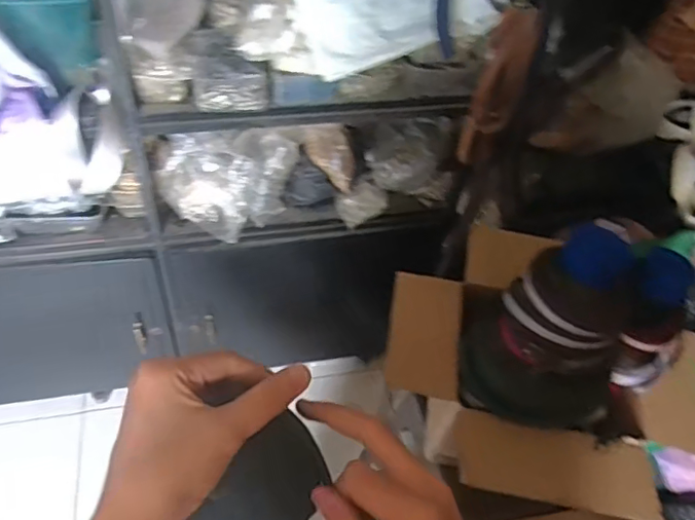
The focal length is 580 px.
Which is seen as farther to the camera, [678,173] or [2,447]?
[2,447]

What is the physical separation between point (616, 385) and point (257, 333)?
116.5 centimetres

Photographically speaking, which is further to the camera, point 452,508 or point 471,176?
point 471,176

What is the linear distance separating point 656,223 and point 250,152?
0.792 m

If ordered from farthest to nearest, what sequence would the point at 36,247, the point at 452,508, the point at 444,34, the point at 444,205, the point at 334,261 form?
1. the point at 334,261
2. the point at 444,205
3. the point at 36,247
4. the point at 444,34
5. the point at 452,508

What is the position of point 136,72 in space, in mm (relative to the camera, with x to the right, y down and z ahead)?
(-291, -258, 774)

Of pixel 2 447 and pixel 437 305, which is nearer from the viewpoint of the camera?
pixel 437 305

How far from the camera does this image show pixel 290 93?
0.846 meters

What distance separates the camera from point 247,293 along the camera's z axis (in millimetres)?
1818

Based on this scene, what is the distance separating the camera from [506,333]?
0.801 meters

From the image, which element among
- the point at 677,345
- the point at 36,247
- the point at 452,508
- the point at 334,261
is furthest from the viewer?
the point at 334,261

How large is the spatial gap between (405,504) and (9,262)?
953 millimetres

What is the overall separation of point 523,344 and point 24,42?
774 mm

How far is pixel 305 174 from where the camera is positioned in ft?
3.395

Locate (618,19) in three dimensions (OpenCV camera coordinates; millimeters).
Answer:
(415, -370, 885)

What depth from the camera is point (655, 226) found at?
1.141 meters

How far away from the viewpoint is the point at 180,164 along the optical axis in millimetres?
932

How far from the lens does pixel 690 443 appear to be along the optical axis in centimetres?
88.7

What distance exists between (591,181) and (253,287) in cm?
104.9

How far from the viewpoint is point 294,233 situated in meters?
1.104

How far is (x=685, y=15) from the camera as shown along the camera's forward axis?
855 millimetres

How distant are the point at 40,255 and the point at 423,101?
0.717 metres

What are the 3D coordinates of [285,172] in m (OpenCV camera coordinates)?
(-0.109, -0.153, 0.994)
